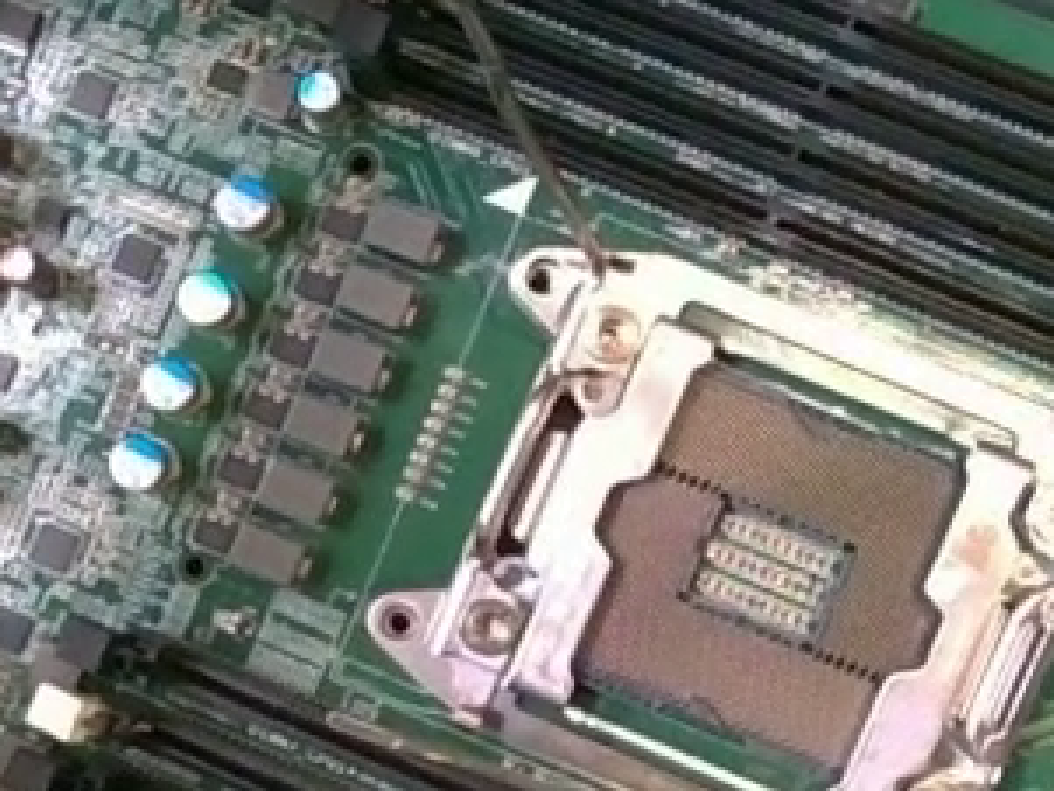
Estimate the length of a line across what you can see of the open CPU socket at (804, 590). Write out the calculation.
Actual size ≈ 8.4 cm
Edges: (502, 463), (1037, 689)
Apparent size = sqrt((1037 - 502)^2 + (689 - 463)^2) = 581 px
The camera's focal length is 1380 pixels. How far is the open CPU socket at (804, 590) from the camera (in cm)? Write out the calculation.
Distance from the camera = focal length * actual size / apparent size = 1380 * 8.4 / 581 = 20.0 cm
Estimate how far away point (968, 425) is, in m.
0.203
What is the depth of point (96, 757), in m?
0.208
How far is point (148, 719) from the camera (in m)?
0.209
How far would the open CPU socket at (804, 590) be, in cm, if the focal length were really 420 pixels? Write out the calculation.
Distance from the camera = focal length * actual size / apparent size = 420 * 8.4 / 581 = 6.1 cm
